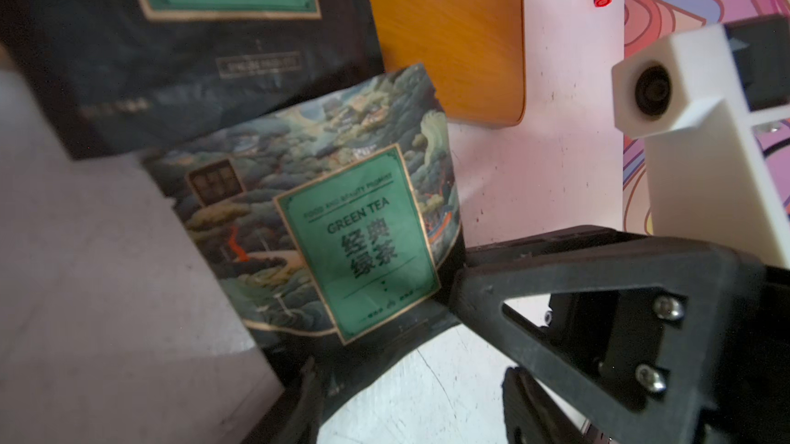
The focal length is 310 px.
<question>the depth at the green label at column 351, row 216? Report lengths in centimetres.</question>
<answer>The camera is 8.9 centimetres from the green label at column 351, row 216.</answer>
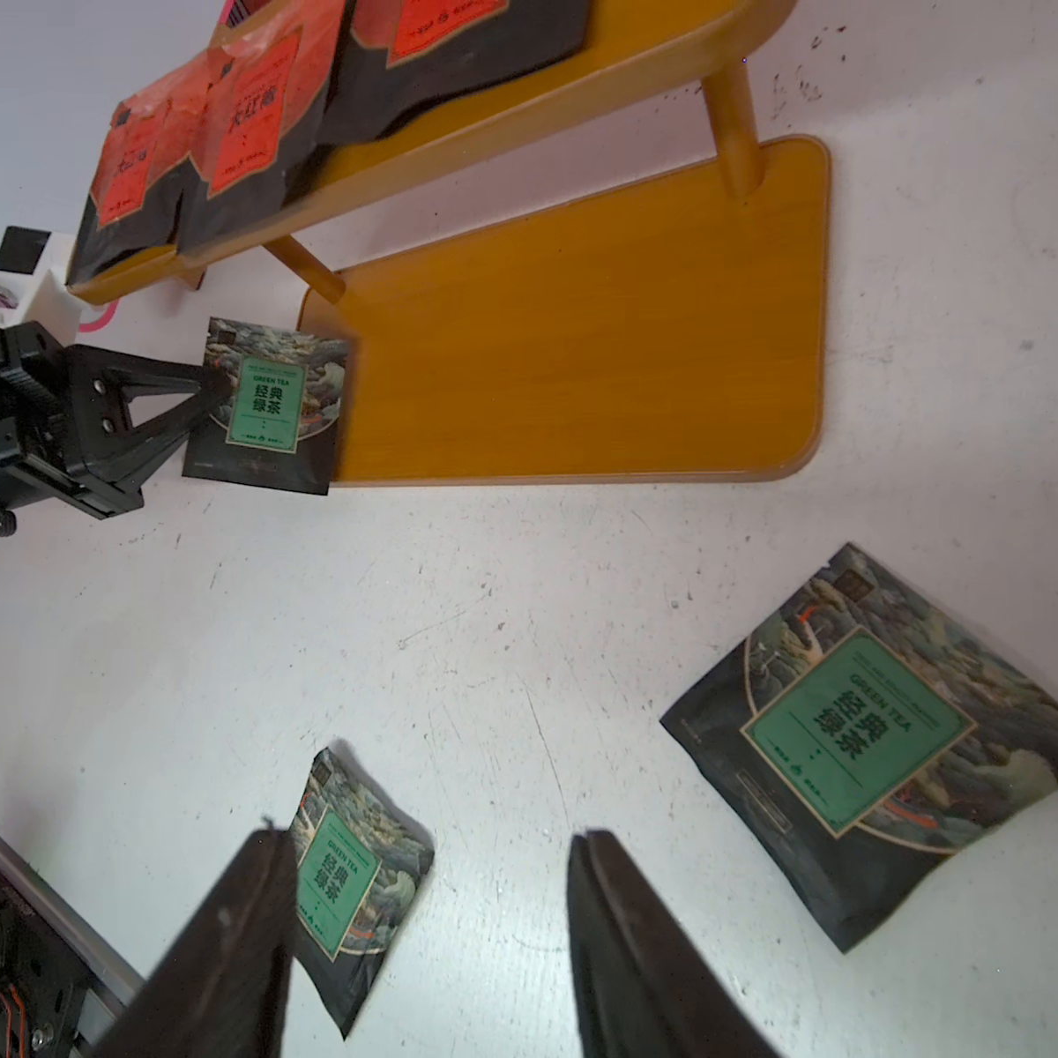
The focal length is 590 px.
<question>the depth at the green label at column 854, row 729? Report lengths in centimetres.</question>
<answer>The camera is 18.6 centimetres from the green label at column 854, row 729.</answer>
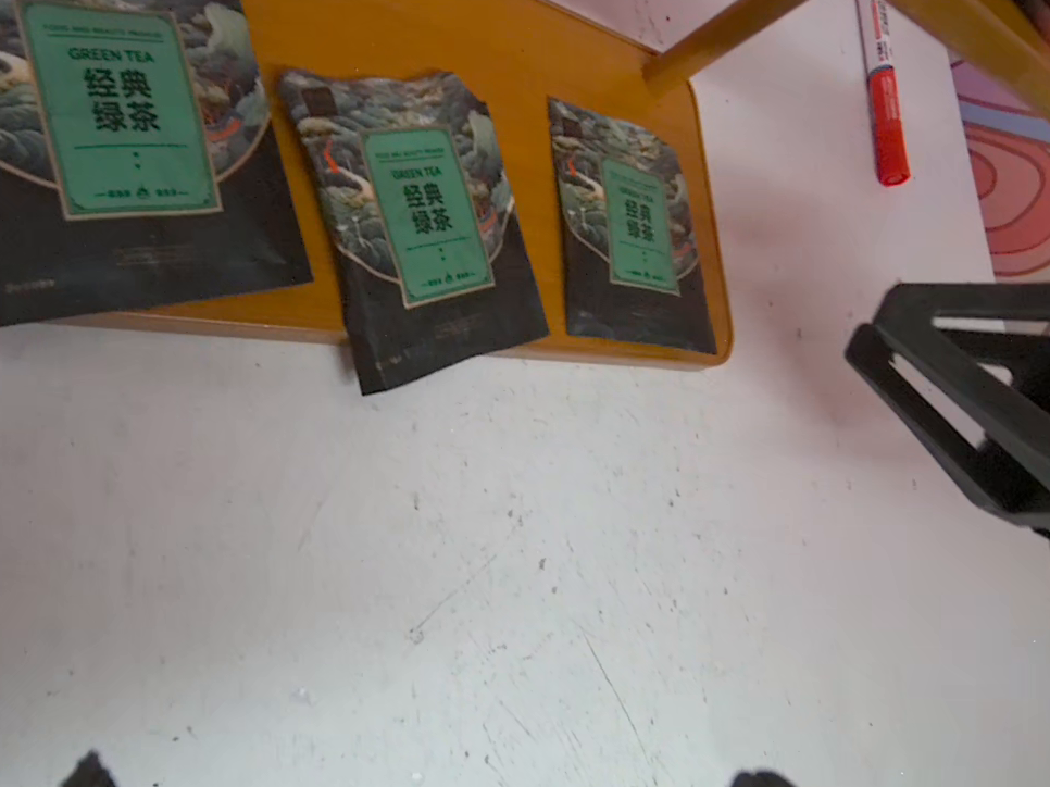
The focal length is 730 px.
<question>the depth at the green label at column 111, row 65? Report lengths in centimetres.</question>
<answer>The camera is 17.5 centimetres from the green label at column 111, row 65.</answer>
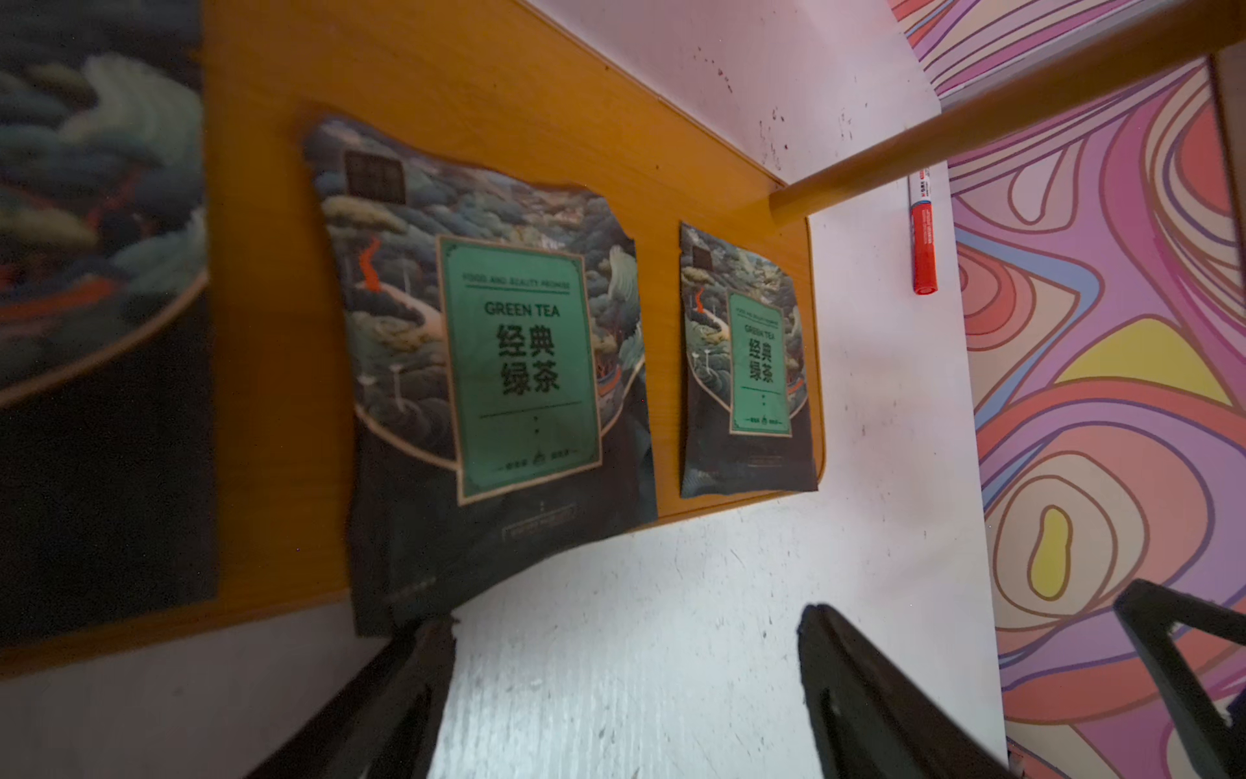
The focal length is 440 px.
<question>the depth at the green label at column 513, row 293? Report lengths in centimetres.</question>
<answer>The camera is 9.9 centimetres from the green label at column 513, row 293.</answer>
